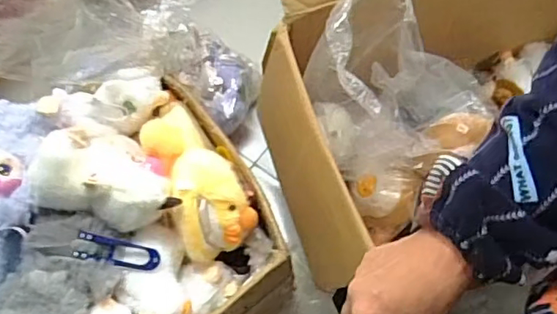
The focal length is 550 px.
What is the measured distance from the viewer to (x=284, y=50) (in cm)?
59.6

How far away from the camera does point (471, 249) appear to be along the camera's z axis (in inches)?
14.03

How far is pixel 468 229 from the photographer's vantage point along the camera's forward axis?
1.177 ft

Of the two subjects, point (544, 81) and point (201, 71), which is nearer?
point (544, 81)

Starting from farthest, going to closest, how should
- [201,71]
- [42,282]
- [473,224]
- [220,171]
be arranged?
[201,71] > [220,171] > [42,282] > [473,224]

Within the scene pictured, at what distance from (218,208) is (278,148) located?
0.129 metres

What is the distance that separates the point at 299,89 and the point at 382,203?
0.192m

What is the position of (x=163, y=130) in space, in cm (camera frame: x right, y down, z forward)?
(-11.8, -2.7, 57.1)

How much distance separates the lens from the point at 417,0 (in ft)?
2.101

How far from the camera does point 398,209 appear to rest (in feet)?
2.216

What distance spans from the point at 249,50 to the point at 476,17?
382mm

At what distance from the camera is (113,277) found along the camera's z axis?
50.8 centimetres

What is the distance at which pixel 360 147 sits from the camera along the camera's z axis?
0.603 meters

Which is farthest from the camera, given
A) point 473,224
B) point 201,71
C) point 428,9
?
point 201,71

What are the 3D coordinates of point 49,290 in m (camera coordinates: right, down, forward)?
(-0.203, 0.118, 0.491)

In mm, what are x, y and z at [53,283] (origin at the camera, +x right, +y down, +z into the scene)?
(-201, 113, 494)

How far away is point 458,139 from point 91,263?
0.414 meters

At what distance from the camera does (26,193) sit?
0.524 metres

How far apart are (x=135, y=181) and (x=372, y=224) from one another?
310mm

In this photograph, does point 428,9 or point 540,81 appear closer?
point 540,81

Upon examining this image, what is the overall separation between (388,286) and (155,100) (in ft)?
1.078

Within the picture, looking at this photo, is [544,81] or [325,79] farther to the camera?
[325,79]

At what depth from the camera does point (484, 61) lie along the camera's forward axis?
2.729 feet
